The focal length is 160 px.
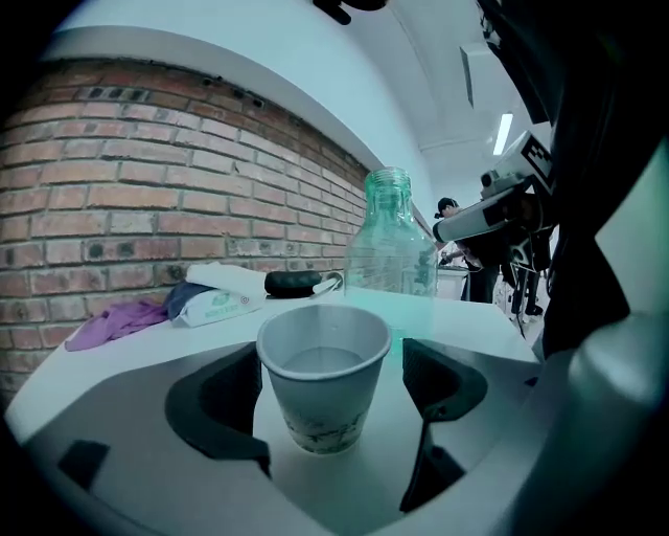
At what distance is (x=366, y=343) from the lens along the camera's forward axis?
0.328 ft

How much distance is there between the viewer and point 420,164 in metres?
2.201

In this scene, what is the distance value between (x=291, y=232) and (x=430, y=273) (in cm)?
46.7

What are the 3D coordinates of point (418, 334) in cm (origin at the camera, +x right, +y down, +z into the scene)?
(10.7, 8.6, 17.8)

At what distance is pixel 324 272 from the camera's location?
676 millimetres

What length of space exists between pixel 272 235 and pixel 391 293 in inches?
16.65

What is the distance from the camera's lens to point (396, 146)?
1.134 m

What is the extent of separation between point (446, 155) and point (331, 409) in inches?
178.86

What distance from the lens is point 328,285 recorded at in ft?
1.655

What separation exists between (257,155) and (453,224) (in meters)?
0.554

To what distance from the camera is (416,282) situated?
0.172 meters

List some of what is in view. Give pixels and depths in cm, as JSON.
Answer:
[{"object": "white paper cup", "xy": [322, 384], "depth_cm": 5.9}]

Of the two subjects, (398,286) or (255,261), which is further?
(255,261)

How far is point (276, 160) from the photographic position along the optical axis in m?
0.471

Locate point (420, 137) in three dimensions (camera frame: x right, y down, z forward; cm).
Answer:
(160.2, -237.6, 223.9)

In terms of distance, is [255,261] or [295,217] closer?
[255,261]

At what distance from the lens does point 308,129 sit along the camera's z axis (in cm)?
56.6

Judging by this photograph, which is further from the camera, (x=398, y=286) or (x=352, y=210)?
(x=352, y=210)
